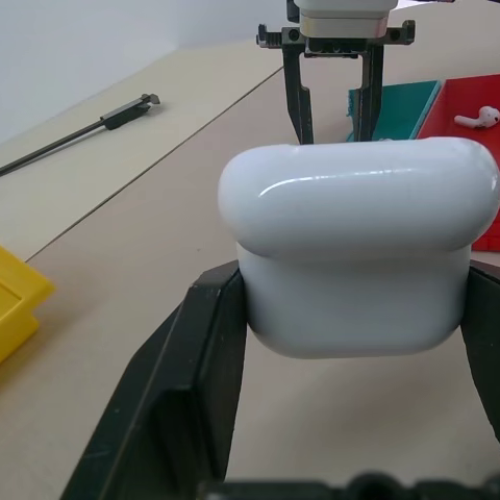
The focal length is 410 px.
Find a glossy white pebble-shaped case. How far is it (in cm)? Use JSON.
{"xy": [355, 233], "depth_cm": 7.0}
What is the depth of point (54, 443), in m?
0.163
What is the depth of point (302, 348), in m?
0.091
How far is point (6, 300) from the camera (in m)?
0.195
